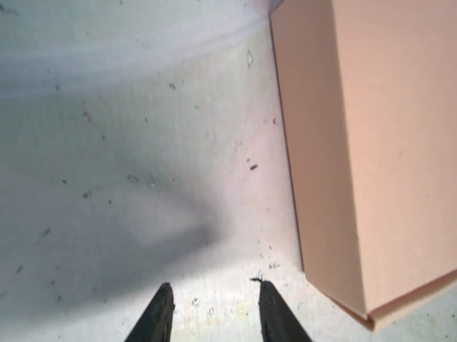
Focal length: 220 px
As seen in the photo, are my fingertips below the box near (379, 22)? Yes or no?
Yes
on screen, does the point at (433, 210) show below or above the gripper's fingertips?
Above
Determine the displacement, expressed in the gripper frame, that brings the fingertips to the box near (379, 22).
Right by 7.3 cm; up by 9.8 cm; forward by 4.9 cm
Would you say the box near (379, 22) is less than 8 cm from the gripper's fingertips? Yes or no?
No
